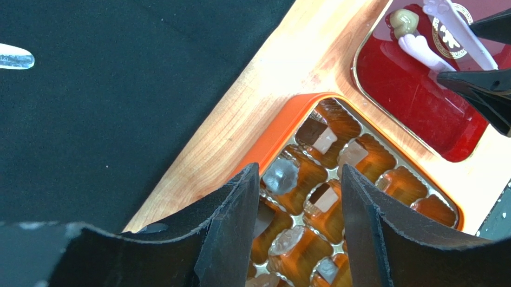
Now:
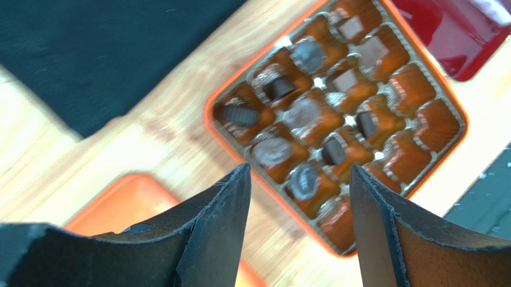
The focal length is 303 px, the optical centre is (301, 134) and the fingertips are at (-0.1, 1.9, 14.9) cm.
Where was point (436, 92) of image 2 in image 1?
[428, 189]
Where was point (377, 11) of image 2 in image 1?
[354, 121]
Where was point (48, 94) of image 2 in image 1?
out of view
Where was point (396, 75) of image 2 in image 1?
[386, 174]
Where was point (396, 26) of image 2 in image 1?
[376, 134]
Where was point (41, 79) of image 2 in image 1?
out of view
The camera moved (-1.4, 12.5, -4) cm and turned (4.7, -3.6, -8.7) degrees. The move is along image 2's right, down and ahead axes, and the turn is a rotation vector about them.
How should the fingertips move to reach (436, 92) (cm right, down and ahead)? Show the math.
In image 1: (428, 189)
Lens distortion: small
Corrected for the turn = (428, 189) rotated by (-4.7, 3.6, 8.7) degrees = (442, 238)
Disparity in y = 238 - 92 = 146 px
Pixels from centre = 238 - 134 = 104 px
Depth = (focal length × move down - pixels from centre × move ahead) / disparity = (303 × 12.5 - 104 × (-4)) / 146 = (3787.5 - (-416)) / 146 = 4203.5 / 146 = 28.8 cm
Right of the camera ≈ 13.0 cm
Down from the camera ≈ -4.1 cm
Offset = (right, down, depth) - fingertips = (13.0, -4.1, 28.8) - (-0.1, 1.9, 14.9) = (13.1, -6.0, 13.9) cm
Between the fingers? no
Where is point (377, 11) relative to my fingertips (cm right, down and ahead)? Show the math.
In image 1: (354, 121)
Lens distortion: small
Corrected for the turn = (354, 121) rotated by (-4.7, 3.6, 8.7) degrees = (373, 156)
Disparity in y = 156 - 11 = 145 px
Pixels from centre = 156 - 134 = 22 px
Depth = (focal length × move down - pixels from centre × move ahead) / disparity = (303 × 12.5 - 22 × (-4)) / 145 = (3787.5 - (-88)) / 145 = 3875.5 / 145 = 26.7 cm
Right of the camera = (x - centre x) × depth / focal length = (377 - 301) × 26.7 / 303 = 6.7 cm
Down from the camera = (y - centre y) × depth / focal length = (11 - 134) × 26.7 / 303 = -10.8 cm
Offset = (right, down, depth) - fingertips = (6.7, -10.8, 26.7) - (-0.1, 1.9, 14.9) = (6.8, -12.7, 11.8) cm
Between the fingers? no
